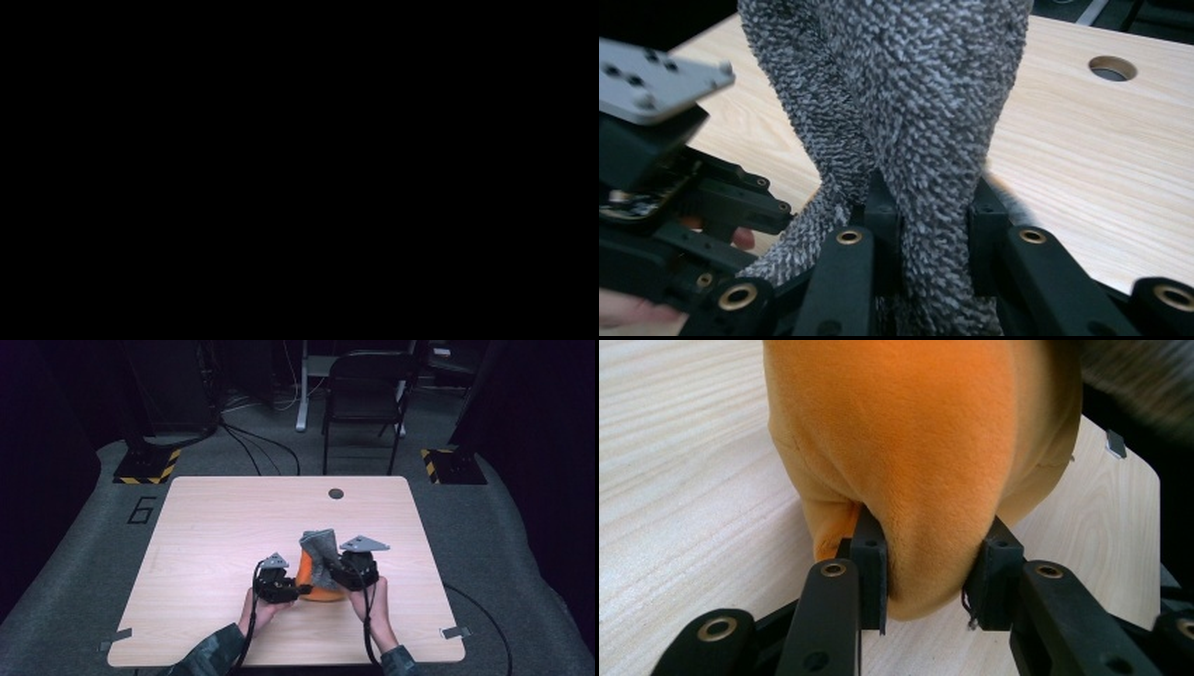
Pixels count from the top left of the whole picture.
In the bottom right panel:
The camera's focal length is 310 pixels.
the orange plush cloth @ <915, 445> depth (cm):
7
the spot at pixel <1141, 519> or the spot at pixel <977, 548> farther away:
spot at pixel <1141, 519>
closer to camera (the spot at pixel <832, 507> vs the spot at pixel <1053, 518>):
spot at pixel <832, 507>
the spot at pixel <661, 608> distance from viewpoint (cm):
11
